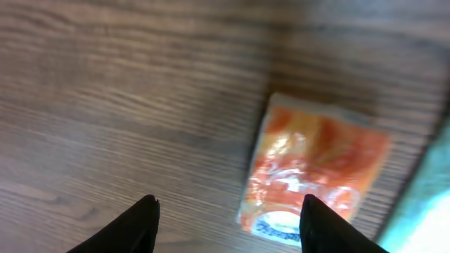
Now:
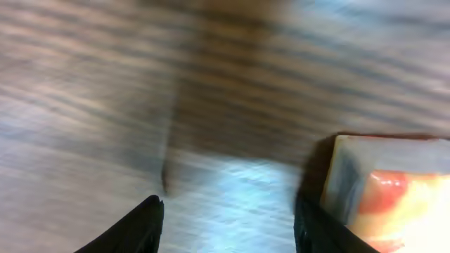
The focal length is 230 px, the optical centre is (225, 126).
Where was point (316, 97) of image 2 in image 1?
[268, 81]
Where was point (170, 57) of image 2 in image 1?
[178, 64]
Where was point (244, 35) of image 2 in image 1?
[219, 47]
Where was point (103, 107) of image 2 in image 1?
[142, 99]
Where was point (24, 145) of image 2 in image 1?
[98, 127]
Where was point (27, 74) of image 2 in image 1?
[100, 81]
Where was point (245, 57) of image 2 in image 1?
[221, 60]
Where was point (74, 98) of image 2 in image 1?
[126, 94]
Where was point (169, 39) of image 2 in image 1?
[177, 54]
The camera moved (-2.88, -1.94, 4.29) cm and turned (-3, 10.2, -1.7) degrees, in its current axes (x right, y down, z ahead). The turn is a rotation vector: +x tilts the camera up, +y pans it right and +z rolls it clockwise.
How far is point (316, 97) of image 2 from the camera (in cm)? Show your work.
Match in image 1: (268, 81)
Lens distortion: small
With the camera's turn undone = (268, 81) rotated by (3, -10.2, 1.7) degrees = (228, 70)
Shift in x = 228 − 316 = -88 px
Pixels from centre = 228 − 225 = 3 px
Depth = (focal length × move right − pixels from centre × move ahead) ÷ shift = (230 × (-2.88) − 3 × 4.29) ÷ (-88) = (-662.4 − 12.87) ÷ (-88) = -675.27 ÷ (-88) = 7.7 cm
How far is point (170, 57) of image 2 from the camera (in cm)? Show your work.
Match in image 1: (178, 64)
Lens distortion: small
With the camera's turn undone = (178, 64) rotated by (3, -10.2, 1.7) degrees = (134, 45)
Shift in x = 134 − 170 = -36 px
Pixels from centre = 134 − 225 = -91 px
Depth = (focal length × move right − pixels from centre × move ahead) ÷ shift = (230 × (-2.88) − (-91) × 4.29) ÷ (-36) = (-662.4 − (-390.39)) ÷ (-36) = -272.01 ÷ (-36) = 7.6 cm
